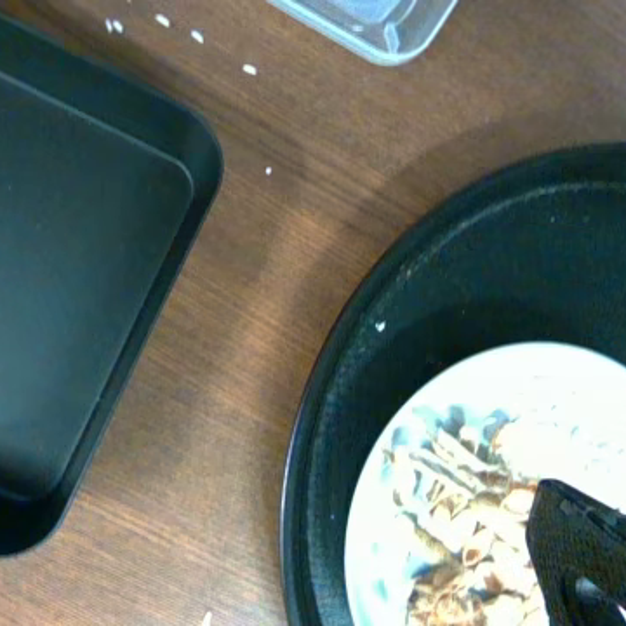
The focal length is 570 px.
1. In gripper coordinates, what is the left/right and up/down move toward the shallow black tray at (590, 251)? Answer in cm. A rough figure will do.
The gripper should go 17 cm right and 3 cm down.
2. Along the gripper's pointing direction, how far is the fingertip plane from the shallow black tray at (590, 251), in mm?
Roughly 205 mm ahead of the tips.
